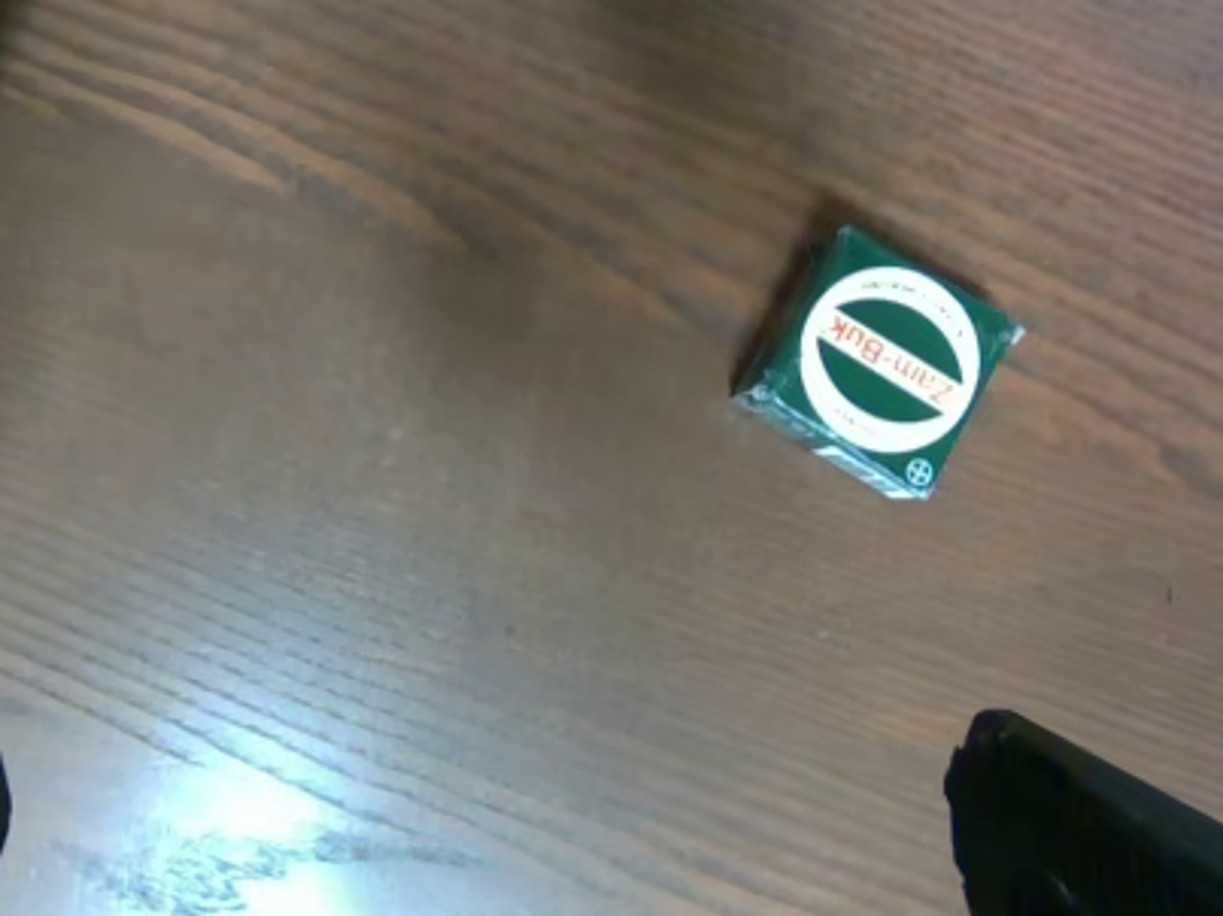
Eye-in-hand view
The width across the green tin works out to 6 centimetres.
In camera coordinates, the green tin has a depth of 30 centimetres.
